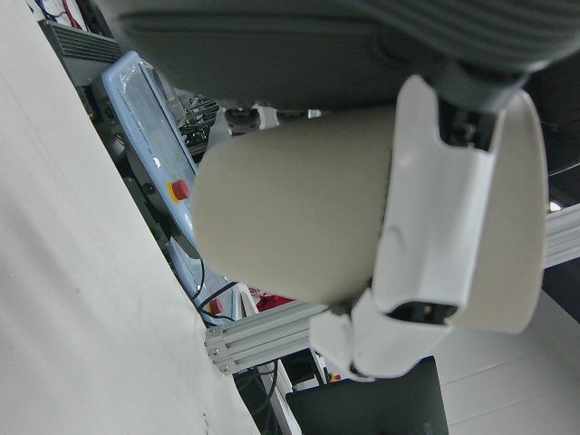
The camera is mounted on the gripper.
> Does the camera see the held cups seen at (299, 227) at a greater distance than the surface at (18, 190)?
No.
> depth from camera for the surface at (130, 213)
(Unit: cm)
46.6 cm.
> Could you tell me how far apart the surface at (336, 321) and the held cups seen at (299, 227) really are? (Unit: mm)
26 mm.
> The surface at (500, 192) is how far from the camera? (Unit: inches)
3.6 in.
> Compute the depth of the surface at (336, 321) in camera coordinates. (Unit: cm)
10.6 cm.
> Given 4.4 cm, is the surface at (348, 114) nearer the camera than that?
No.
